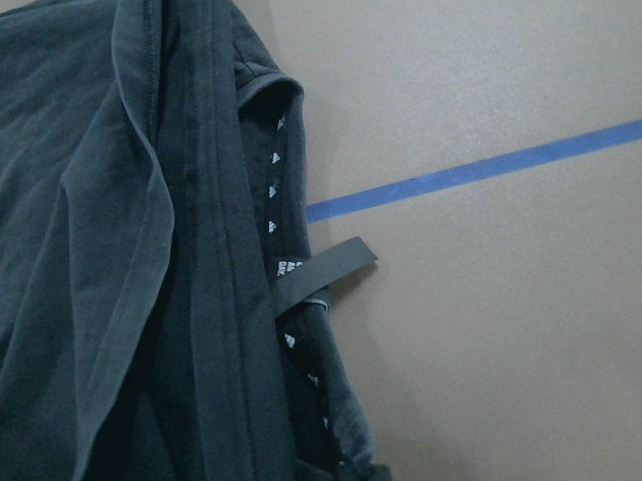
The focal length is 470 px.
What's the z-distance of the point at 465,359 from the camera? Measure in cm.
19.3 centimeters.
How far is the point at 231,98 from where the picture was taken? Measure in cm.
23.9 centimeters.
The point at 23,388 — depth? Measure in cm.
21.3 centimeters.
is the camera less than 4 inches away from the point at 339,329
No.
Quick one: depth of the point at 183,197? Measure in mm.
225 millimeters.
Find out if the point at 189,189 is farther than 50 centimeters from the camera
No.
